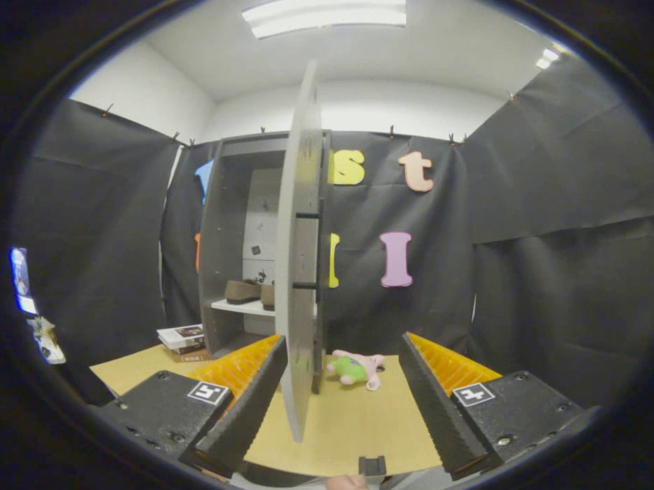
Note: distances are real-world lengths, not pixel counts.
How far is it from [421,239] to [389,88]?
1.830m

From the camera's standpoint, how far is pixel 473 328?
98.7cm

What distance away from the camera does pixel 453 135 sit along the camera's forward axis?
1.160 m

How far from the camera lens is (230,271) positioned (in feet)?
2.733

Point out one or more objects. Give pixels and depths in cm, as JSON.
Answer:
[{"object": "grey shoe cabinet", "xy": [224, 225], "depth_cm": 78.5}, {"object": "table", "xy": [350, 421], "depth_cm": 44.6}]

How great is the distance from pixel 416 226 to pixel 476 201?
1.257 ft

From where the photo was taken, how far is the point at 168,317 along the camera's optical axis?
112.0cm

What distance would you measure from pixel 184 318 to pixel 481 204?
71.85 inches

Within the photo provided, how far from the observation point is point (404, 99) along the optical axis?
1.642m

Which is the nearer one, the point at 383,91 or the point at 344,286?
the point at 344,286

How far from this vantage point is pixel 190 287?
1.127 m

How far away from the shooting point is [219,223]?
745mm

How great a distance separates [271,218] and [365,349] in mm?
925

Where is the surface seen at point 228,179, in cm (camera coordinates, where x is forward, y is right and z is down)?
(77.4, -37.3, -28.3)

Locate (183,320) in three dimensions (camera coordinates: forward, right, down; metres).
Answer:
(1.113, -0.877, 0.505)

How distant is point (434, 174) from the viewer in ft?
3.792

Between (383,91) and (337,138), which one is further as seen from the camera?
(383,91)
